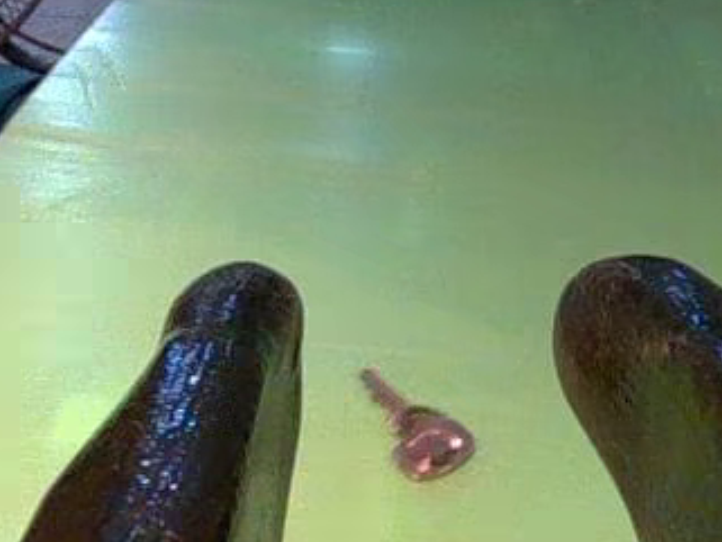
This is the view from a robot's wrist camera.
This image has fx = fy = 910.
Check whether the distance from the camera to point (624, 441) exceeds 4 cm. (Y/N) Y
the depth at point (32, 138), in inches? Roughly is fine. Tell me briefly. The z-distance from the camera to point (32, 138) is 17 in.
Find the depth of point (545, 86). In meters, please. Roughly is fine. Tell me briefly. Point (545, 86) is at a depth of 0.51 m.
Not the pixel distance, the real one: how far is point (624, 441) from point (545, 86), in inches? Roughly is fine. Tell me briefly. Point (624, 441) and point (545, 86) are 17 in apart.
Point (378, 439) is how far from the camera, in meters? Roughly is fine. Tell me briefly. The depth of point (378, 439) is 0.29 m.
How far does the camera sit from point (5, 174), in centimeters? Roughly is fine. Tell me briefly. Point (5, 174) appears at a camera distance of 41 cm.
